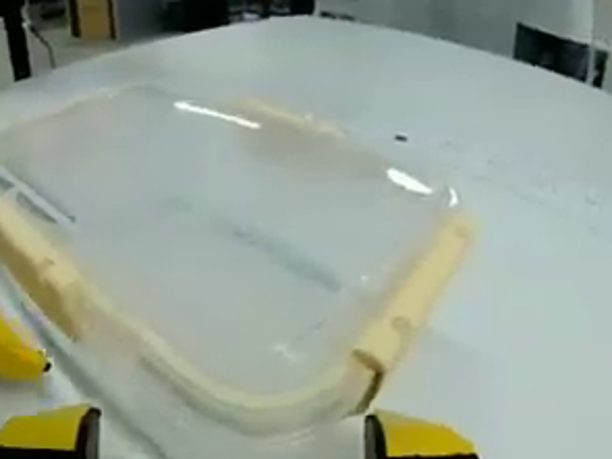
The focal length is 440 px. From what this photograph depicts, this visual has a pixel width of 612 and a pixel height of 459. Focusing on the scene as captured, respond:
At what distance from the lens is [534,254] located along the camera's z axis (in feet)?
0.766

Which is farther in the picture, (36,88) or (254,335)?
(36,88)

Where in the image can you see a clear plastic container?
(225, 248)

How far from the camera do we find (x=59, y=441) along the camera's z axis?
78mm

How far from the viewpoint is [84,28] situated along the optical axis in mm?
4219

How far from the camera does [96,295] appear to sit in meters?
0.087

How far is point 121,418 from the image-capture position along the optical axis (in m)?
0.133

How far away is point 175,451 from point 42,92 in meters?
0.480

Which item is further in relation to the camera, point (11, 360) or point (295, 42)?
point (295, 42)

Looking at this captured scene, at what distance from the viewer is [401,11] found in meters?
1.103

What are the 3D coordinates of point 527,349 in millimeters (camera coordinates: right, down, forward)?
(102, 53, 175)

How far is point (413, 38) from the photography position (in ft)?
2.626

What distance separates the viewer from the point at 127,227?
206 mm

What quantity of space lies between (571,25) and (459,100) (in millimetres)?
1876

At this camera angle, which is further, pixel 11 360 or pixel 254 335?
pixel 254 335

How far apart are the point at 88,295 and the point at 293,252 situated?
130 millimetres

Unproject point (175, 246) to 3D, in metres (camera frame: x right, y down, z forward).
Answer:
(-0.063, 0.008, 0.207)

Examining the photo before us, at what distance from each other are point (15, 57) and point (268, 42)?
456mm
